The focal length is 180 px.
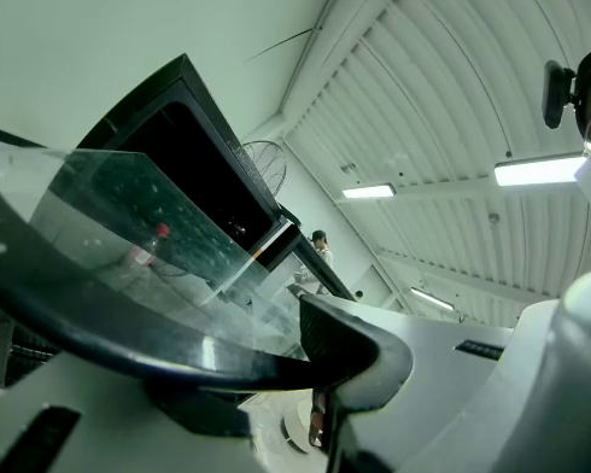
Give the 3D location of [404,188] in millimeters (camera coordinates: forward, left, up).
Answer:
(2381, -1577, 639)

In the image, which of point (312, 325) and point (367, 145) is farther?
point (367, 145)

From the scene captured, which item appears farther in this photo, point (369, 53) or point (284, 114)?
point (284, 114)

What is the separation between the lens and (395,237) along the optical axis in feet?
11.677

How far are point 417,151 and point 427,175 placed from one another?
34.2 centimetres

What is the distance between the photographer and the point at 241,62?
35.33 inches

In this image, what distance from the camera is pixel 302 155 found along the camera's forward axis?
3614 millimetres

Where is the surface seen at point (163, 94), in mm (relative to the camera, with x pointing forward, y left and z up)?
(126, 137, 147)

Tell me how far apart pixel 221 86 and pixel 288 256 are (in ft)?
4.554

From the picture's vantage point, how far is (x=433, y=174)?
184.2 cm

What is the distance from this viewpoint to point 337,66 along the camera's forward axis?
1.524 meters

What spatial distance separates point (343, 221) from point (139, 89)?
4.312 metres

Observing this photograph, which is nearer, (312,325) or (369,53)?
(312,325)

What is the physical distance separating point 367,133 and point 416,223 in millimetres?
1669

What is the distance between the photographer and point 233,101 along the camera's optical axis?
1.334m

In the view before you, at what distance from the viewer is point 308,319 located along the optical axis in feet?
0.358

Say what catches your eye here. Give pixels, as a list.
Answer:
- clear pane (127, 217)

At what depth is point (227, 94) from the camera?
1.154m
